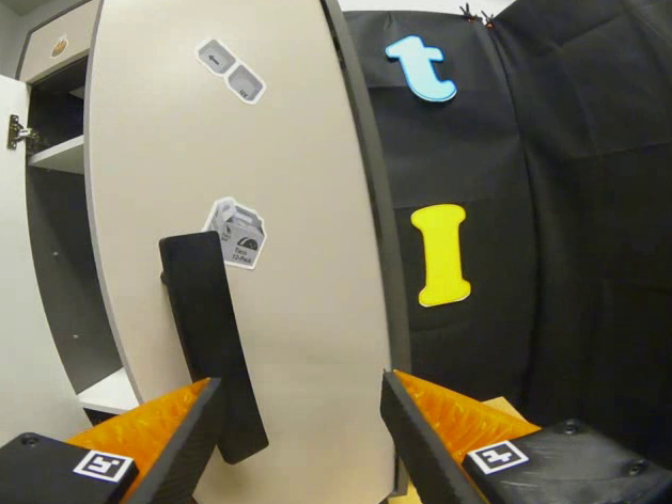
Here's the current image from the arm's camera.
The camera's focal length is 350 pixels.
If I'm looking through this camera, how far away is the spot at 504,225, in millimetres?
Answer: Seen from the camera, the spot at 504,225 lies at a depth of 981 mm.
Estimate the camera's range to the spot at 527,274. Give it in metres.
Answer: Relative to the camera, the spot at 527,274 sits at a depth of 1.004 m.
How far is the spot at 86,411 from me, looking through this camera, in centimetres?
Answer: The camera sees the spot at 86,411 at a depth of 38.6 cm.
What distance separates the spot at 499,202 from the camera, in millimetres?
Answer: The camera sees the spot at 499,202 at a depth of 972 mm.
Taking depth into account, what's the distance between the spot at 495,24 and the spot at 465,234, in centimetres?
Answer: The spot at 465,234 lies at a distance from the spot at 495,24 of about 90.5 cm.
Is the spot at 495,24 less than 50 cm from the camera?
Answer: no
